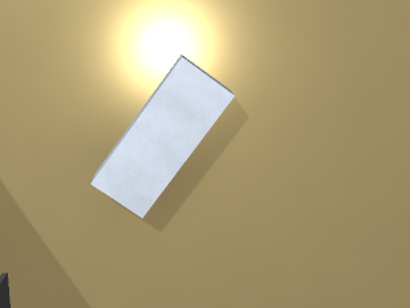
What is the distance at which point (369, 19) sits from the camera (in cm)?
36.0

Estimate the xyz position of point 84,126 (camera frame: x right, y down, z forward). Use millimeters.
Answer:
(-86, -20, 366)

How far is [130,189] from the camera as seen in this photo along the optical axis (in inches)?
13.89

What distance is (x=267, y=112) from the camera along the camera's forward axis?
1.223 ft

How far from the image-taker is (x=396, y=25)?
14.27 inches

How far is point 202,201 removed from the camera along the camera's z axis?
1.272 ft

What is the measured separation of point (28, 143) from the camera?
367mm

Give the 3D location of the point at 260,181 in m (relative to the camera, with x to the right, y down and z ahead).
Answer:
(0.041, 0.020, 0.386)

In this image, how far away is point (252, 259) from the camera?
1.322ft

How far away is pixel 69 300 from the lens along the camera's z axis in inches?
15.84

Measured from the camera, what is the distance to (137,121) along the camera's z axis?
1.117 feet
